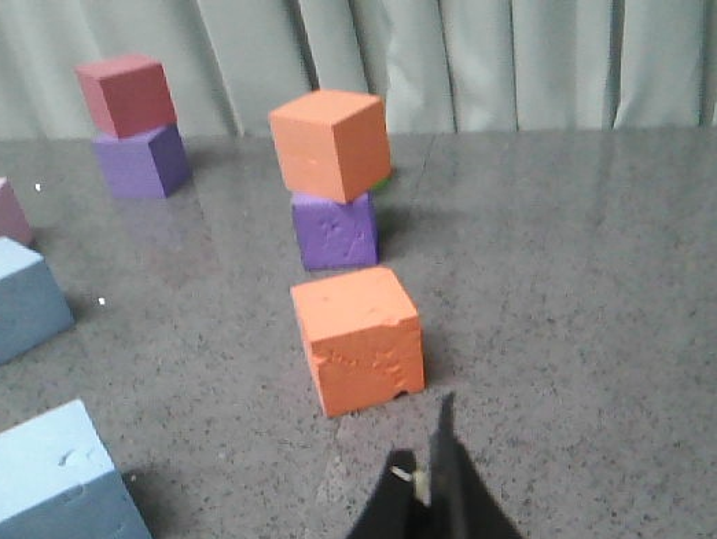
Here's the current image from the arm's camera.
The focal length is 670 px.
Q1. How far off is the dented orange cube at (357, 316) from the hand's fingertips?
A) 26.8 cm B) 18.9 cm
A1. A

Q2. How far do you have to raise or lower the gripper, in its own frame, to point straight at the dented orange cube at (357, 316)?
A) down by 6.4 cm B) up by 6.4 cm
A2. A

